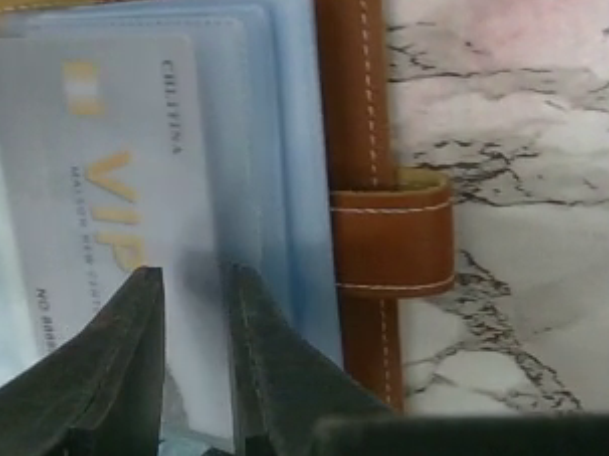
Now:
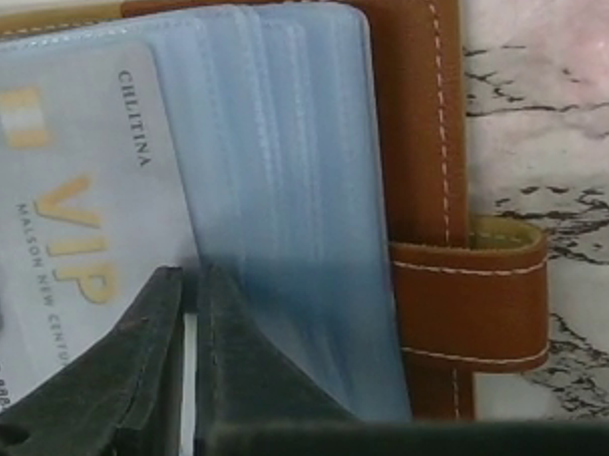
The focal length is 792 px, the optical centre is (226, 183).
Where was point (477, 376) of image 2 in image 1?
[400, 305]
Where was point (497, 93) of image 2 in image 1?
[413, 62]
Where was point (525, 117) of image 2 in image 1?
[437, 82]
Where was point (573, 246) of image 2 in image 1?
[477, 191]
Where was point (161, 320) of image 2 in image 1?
on the gripper
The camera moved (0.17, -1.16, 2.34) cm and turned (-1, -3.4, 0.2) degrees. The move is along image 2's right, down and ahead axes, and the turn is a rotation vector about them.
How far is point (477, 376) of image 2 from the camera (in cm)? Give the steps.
Same point in image 1: (400, 305)
Lens distortion: small
Corrected for the turn = (400, 305) rotated by (1, 3.4, -0.2) degrees = (450, 292)
Shift in y = 292 - 376 = -84 px
Pixels from centre = 292 - 183 = 109 px
Depth = (focal length · move down - pixels from centre · move ahead) / shift = (792 · (-1.16) - 109 · 2.34) / (-84) = (-918.72 - 255.06) / (-84) = -1173.78 / (-84) = 14.0 cm
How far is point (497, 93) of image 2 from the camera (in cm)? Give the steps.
Same point in image 1: (413, 62)
Lens distortion: small
Corrected for the turn = (413, 62) rotated by (1, 3.4, -0.2) degrees = (464, 45)
Shift in y = 45 - 93 = -48 px
Pixels from centre = 45 - 183 = -138 px
Depth = (focal length · move down - pixels from centre · move ahead) / shift = (792 · (-1.16) - (-138) · 2.34) / (-48) = (-918.72 - (-322.92)) / (-48) = -595.8 / (-48) = 12.4 cm
